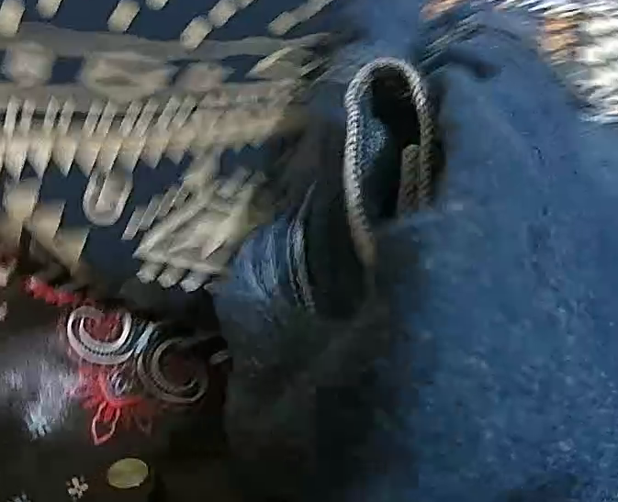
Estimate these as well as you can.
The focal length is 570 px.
Prompt: Work out how far pixel (141, 351) is from the camera's viewpoint. [centimeters] Answer in a sentence.
Response: By my estimate, pixel (141, 351) is 12.1 cm from the camera.

Prompt: Tell me how far it is between pixel (268, 450) and pixel (532, 410). [centimeters] Answer in a sentence.
Response: Going straight from pixel (268, 450) to pixel (532, 410) covers 3.7 cm.

Prompt: So how far away from us is pixel (376, 480) in this picture? [centimeters] Answer in a sentence.
Response: The depth at pixel (376, 480) is 6.5 cm.

Prompt: i need the depth for pixel (39, 259)
[centimeters] Answer in a sentence.
Response: The estimated depth of pixel (39, 259) from the camera is 11.7 cm.

Prompt: Report the depth value at pixel (140, 297). [centimeters] Answer in a sentence.
Response: In this image, the depth of pixel (140, 297) is roughly 11.9 cm.

